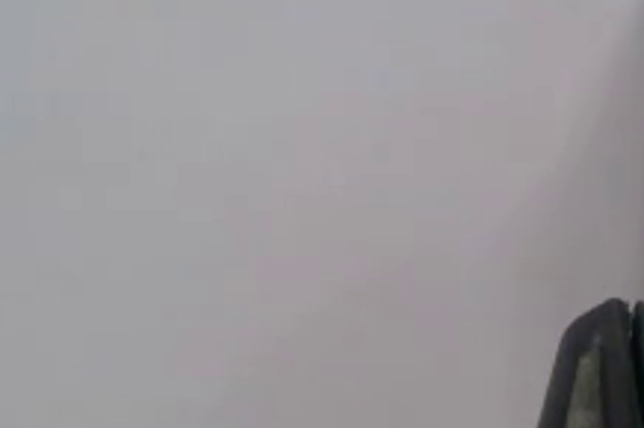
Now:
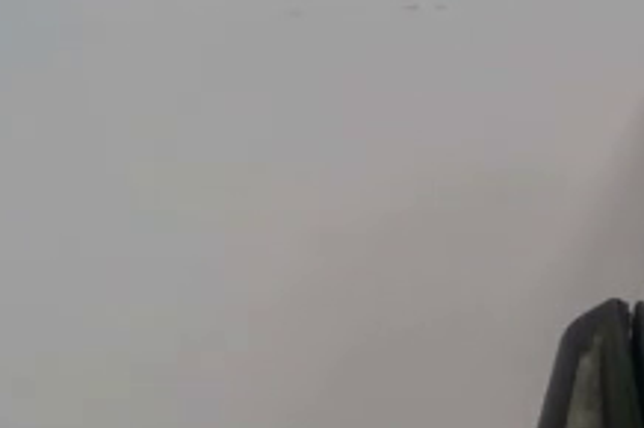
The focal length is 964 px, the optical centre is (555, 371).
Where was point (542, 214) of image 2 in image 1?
[538, 116]
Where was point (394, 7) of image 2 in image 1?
out of view
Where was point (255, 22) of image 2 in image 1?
out of view
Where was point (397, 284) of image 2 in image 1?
[405, 182]
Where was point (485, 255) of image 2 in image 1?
[486, 155]
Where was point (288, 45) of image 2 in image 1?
out of view
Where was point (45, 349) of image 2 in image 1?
[83, 238]
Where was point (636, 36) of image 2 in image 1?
out of view
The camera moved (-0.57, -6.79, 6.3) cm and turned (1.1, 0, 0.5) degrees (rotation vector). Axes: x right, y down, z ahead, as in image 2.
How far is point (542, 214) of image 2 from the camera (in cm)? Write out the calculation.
In image 1: (538, 116)
Lens distortion: small
Corrected for the turn = (538, 116) rotated by (-1.1, 0, -0.5) degrees = (536, 136)
Parallax in y = 136 - 214 = -78 px
Pixels from centre = 136 - 371 = -235 px
Depth = (focal length · move down - pixels from centre · move ahead) / parallax = (964 · (-6.79) - (-235) · 6.3) / (-78) = (-6545.56 - (-1480.5)) / (-78) = -5065.06 / (-78) = 64.9 cm
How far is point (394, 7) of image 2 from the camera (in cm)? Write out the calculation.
In image 1: out of view, so can't triangulate
Estimated depth ≈ 55.2 cm
